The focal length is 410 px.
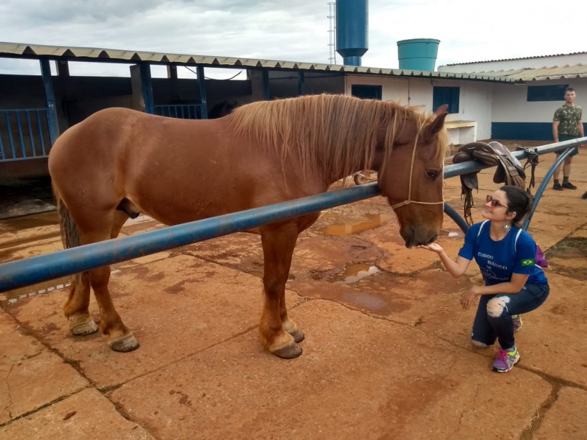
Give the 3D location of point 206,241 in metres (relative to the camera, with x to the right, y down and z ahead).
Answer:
(-1.12, 0.28, 5.29)

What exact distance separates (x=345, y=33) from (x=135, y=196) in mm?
17883

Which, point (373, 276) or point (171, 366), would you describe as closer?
point (171, 366)

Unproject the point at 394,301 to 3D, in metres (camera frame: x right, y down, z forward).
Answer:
(0.84, 0.69, 3.43)

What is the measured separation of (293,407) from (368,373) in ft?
1.76

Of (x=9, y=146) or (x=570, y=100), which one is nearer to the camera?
(x=570, y=100)

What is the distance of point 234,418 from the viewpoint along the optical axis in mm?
2092

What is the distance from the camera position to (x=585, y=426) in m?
1.94

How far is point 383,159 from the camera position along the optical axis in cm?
232

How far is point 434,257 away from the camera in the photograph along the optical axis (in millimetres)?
4464

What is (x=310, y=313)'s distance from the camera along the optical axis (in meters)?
3.24

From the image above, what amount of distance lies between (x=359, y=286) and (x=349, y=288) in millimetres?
104

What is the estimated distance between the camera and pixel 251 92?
13.9m

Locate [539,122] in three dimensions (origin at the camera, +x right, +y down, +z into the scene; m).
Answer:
(11.01, -4.40, 18.33)

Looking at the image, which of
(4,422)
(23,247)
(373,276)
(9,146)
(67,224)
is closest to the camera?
(4,422)

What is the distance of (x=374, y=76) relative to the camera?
40.9ft

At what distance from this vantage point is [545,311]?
124 inches

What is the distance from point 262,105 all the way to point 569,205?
6082 mm

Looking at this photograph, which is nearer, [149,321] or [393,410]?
[393,410]

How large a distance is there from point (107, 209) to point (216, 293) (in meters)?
1.34

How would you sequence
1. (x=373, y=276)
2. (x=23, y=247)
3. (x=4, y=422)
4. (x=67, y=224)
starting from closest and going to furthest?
(x=4, y=422)
(x=67, y=224)
(x=373, y=276)
(x=23, y=247)

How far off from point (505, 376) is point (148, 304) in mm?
2733

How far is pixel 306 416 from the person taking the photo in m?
2.08
